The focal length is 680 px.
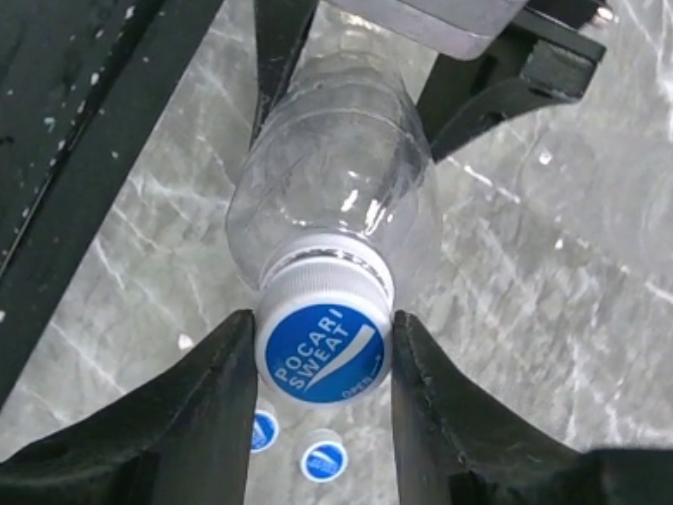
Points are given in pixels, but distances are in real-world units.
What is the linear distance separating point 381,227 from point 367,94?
6.2cm

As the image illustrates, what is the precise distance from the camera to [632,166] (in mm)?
436

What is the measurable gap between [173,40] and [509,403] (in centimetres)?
31.5

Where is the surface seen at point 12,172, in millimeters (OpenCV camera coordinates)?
(-168, -42, 354)

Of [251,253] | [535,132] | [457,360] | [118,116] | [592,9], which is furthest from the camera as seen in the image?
[457,360]

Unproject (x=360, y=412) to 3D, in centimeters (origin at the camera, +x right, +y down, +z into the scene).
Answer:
(1.6, 10.3, 43.9)

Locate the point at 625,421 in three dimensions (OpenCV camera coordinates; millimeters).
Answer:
(210, 123, 491)

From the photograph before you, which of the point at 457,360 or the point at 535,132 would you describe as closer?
the point at 535,132

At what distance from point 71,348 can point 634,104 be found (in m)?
0.37

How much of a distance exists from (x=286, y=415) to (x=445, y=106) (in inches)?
9.82

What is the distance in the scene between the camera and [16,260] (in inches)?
14.69

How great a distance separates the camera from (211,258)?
0.39 meters

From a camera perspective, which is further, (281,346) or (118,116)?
(118,116)

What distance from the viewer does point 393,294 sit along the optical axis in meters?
0.16

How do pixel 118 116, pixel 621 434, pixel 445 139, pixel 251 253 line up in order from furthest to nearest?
pixel 621 434, pixel 118 116, pixel 445 139, pixel 251 253

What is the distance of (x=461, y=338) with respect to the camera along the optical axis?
44.1 centimetres

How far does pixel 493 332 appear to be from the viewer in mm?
445

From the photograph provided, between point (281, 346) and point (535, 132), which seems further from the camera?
point (535, 132)

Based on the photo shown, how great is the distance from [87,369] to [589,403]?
336 mm

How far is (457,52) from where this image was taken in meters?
0.14

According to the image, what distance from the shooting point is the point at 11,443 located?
1.288 feet

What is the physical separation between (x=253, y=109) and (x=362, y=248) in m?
0.24

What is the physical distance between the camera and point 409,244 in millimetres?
175
